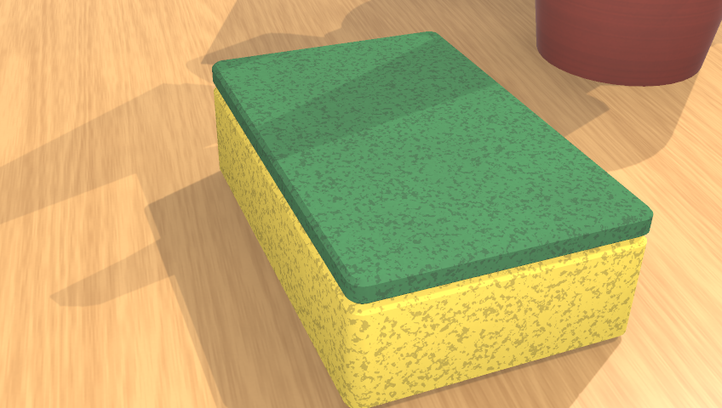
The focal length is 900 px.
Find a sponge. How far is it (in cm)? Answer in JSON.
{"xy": [422, 213], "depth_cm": 18.6}
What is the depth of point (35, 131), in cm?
28.5
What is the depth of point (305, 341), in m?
0.20
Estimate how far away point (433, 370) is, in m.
0.19
